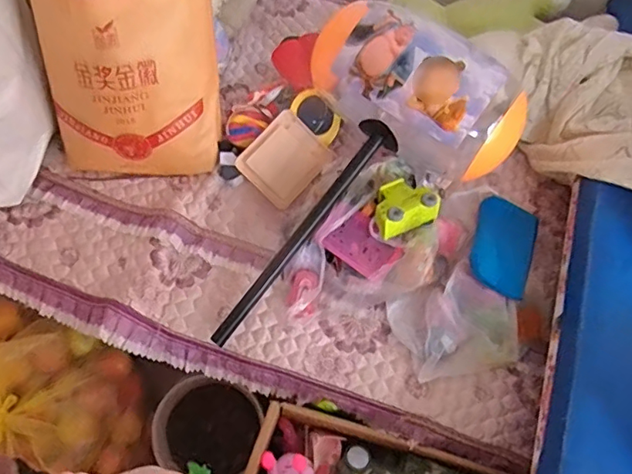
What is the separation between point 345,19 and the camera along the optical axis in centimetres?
84.9

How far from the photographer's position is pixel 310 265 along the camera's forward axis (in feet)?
2.795

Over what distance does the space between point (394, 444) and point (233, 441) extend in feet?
1.233

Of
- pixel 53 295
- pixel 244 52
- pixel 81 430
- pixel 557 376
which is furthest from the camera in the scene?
pixel 244 52

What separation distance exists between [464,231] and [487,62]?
11.12 inches

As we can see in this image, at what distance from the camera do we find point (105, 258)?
0.860 meters

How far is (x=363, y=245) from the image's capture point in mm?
857

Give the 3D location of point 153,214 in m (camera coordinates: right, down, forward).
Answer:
(-0.284, -0.039, 0.895)

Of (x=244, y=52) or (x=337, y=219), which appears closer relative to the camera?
(x=337, y=219)

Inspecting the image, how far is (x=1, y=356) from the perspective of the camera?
36.11 inches

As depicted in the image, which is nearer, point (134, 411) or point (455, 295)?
point (455, 295)

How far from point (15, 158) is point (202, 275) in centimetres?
36.3

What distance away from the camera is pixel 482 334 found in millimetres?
839

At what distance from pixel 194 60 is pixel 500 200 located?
1.874ft

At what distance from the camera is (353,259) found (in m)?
0.857

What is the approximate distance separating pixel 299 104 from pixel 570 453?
2.180 feet

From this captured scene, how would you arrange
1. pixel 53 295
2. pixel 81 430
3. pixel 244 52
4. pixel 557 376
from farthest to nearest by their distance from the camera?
pixel 244 52 → pixel 81 430 → pixel 53 295 → pixel 557 376

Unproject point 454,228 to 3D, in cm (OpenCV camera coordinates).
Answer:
(23.5, -1.4, 91.6)

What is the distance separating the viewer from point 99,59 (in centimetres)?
74.6

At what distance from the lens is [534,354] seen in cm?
86.0

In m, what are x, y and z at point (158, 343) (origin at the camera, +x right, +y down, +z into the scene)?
(-0.257, 0.174, 0.835)

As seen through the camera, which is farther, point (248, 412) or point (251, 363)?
point (248, 412)
